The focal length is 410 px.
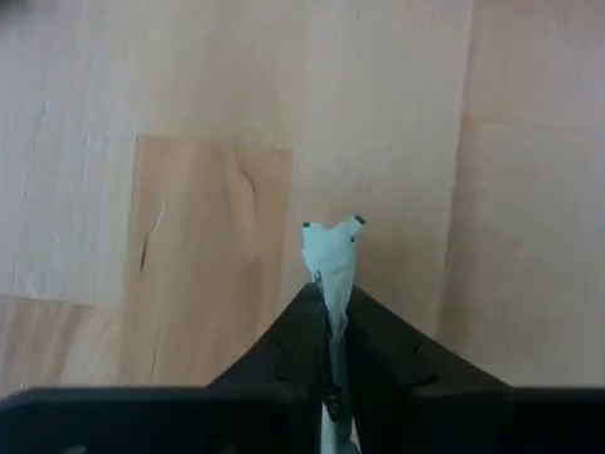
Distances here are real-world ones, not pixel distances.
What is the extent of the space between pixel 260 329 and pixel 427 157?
0.066 meters

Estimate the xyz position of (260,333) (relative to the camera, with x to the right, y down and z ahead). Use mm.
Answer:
(-12, 29, 112)

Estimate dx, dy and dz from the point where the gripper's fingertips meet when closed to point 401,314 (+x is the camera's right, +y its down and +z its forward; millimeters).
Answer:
(19, 4, 3)

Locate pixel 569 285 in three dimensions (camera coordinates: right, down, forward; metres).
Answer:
(0.073, 0.016, 0.112)

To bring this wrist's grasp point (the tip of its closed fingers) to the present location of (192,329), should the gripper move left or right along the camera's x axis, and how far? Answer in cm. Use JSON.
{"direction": "left", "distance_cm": 3.9}

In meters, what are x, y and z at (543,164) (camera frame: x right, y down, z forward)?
(0.065, -0.017, 0.111)

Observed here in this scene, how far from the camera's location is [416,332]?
3.03 inches

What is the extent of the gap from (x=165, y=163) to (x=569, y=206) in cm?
11.1

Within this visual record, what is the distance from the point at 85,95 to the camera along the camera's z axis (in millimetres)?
111

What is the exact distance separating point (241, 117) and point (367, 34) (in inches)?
1.61

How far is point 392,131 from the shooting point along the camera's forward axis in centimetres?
11.1

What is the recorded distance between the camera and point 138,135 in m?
0.112

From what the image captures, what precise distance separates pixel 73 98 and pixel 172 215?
0.042 m

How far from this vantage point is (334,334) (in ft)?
0.291

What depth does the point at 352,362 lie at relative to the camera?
0.084 meters

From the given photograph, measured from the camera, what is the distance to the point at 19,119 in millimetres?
112

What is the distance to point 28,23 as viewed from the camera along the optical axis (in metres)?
0.111

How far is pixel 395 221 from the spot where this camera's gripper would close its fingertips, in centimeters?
2.8

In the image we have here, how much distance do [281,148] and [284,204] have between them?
0.015 metres

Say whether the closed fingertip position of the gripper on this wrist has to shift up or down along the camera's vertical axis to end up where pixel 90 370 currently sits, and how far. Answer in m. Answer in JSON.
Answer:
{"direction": "down", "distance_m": 0.020}

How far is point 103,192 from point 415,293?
90 mm

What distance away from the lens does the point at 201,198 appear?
0.367 ft
